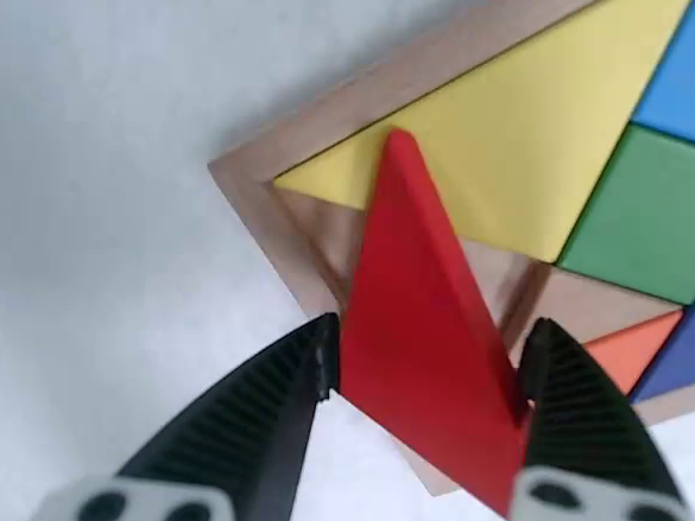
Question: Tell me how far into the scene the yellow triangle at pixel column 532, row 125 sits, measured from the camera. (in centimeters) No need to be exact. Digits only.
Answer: 11

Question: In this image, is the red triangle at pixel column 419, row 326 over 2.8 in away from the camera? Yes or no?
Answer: Yes

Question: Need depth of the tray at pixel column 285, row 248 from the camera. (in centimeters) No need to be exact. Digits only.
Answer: 13

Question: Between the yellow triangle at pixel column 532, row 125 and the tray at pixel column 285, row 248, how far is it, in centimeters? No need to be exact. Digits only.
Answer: 6

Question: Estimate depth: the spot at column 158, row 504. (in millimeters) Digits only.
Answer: 75

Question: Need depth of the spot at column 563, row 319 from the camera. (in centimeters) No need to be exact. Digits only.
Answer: 13

